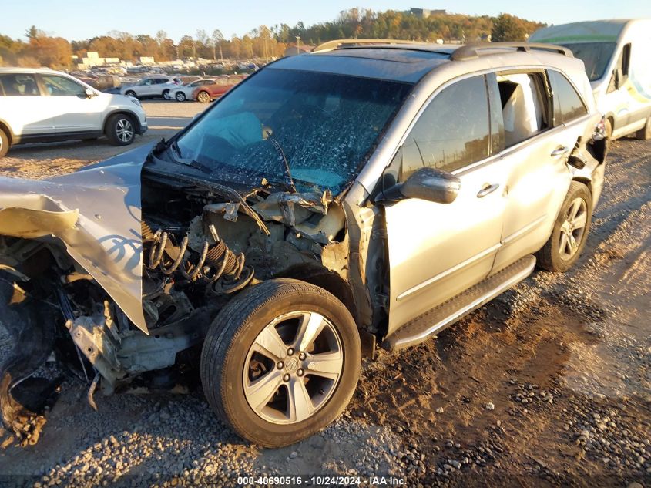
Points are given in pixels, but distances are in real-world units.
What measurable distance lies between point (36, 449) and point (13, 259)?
101 centimetres

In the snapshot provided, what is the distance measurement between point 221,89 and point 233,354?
27.2 metres

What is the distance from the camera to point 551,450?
2.75 metres

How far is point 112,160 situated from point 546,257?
12.0 feet

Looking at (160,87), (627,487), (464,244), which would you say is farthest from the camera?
(160,87)

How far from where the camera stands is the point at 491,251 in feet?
11.9

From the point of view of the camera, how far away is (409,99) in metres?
3.09

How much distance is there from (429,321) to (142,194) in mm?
2007

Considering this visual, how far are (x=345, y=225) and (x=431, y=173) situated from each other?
0.52 meters

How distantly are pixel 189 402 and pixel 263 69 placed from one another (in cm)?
253

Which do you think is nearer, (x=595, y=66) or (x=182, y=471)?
(x=182, y=471)

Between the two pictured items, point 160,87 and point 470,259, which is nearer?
point 470,259

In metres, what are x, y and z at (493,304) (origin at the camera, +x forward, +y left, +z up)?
(4.30, -1.39, -0.50)

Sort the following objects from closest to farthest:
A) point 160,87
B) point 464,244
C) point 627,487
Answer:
point 627,487, point 464,244, point 160,87

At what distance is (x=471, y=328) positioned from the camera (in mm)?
3939

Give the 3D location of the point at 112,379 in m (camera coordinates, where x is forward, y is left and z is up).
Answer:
(2.48, 1.02, -0.65)

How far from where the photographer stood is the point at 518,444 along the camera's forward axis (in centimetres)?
279

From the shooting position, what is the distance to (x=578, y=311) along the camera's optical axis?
423 cm

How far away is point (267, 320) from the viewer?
2.54 metres

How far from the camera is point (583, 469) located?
8.64ft

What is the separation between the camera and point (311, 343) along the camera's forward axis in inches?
108

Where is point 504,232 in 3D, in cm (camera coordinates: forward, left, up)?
(367, -126, 8)
